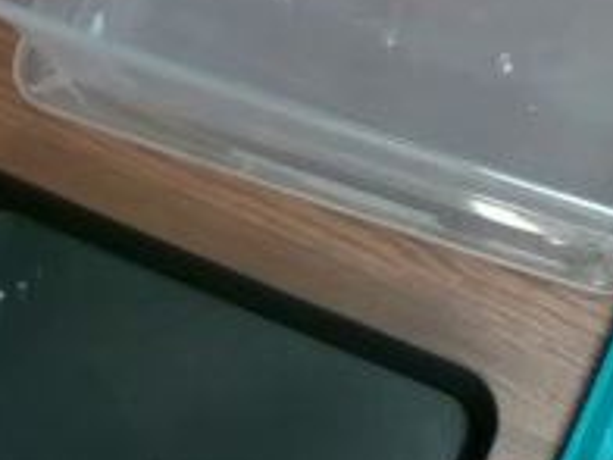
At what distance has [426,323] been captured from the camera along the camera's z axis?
1.617 ft

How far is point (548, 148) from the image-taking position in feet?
1.666

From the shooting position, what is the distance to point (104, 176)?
523 mm

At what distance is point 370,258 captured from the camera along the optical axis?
504mm

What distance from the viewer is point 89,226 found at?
0.514 metres

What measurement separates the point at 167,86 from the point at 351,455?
0.601ft

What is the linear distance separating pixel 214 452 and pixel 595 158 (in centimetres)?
23.4

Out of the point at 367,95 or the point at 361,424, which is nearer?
the point at 361,424

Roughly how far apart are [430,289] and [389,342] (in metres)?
0.033

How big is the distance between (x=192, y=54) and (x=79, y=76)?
0.179ft

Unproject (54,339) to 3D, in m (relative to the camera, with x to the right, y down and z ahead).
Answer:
(-0.112, 0.052, 0.501)

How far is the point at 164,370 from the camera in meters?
0.493

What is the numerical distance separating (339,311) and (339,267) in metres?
0.022

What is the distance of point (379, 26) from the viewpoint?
53.0cm

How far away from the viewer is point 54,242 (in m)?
0.513

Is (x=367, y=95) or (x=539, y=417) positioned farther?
(x=367, y=95)

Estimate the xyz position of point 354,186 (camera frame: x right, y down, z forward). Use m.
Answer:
(0.025, -0.021, 0.505)

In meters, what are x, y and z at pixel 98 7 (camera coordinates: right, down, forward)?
(-0.096, -0.106, 0.539)

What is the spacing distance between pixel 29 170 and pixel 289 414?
0.170 meters

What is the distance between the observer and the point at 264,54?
20.85 inches
